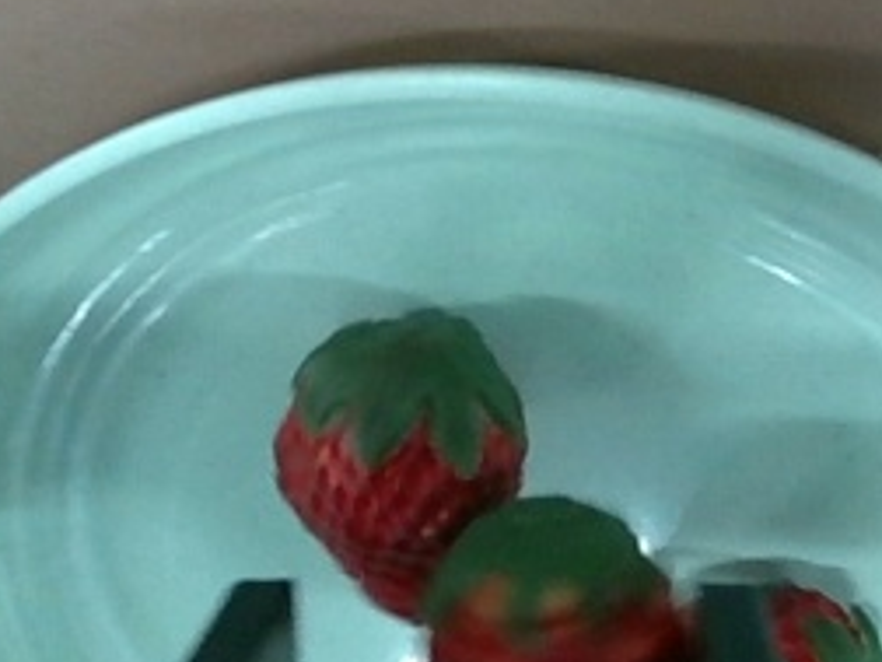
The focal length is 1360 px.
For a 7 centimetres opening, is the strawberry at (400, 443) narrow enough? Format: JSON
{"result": true}
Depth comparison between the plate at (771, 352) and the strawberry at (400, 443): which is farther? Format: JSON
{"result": "plate"}
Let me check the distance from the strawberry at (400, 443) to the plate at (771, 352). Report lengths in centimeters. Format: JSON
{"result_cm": 5.2}
